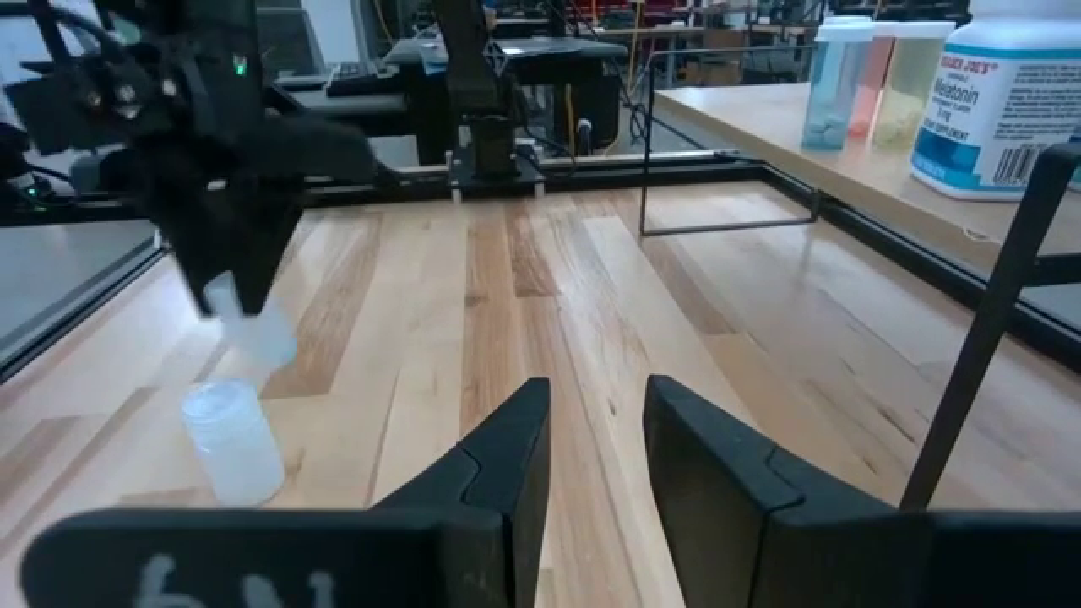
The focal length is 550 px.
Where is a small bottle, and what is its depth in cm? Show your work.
Pixel: (841, 41)
Edges: (814, 78), (854, 89)
Apparent size = sqrt((854 - 814)**2 + (89 - 78)**2) = 41 px
Physical size ~ 2.1 cm
Distance from the camera = focal length * physical size / apparent size = 550 * 2.1 / 41 = 28.2 cm
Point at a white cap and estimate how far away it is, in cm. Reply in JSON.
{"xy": [914, 31], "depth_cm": 28.4}
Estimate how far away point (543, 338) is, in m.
0.419
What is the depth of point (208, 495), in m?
0.292
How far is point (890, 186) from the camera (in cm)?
24.0
